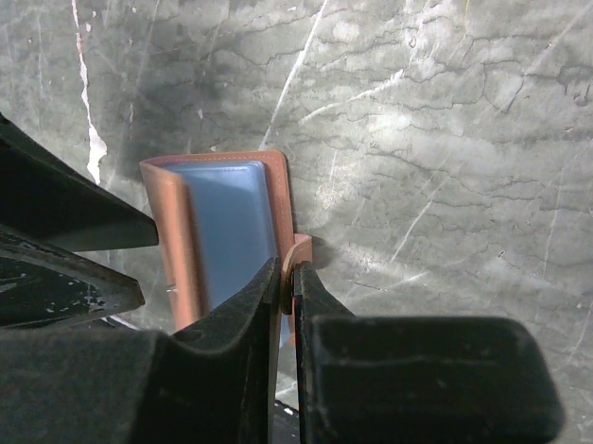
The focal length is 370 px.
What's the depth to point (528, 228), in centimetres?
13.2 cm.

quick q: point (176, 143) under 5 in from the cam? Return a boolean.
False

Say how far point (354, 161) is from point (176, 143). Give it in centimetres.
9.7 cm.

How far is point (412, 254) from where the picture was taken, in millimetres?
155 mm.

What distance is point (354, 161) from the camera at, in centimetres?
15.4 cm.

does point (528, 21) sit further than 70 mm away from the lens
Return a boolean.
True

